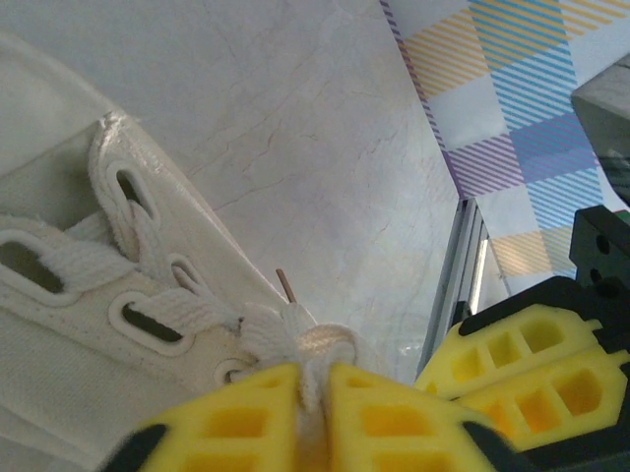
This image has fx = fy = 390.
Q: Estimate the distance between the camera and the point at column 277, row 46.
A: Maybe 27.0 cm.
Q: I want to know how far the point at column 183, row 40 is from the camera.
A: Around 20.5 cm.
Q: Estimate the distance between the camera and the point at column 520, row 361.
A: About 11.2 cm.
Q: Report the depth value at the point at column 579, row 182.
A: That's 54.4 cm.
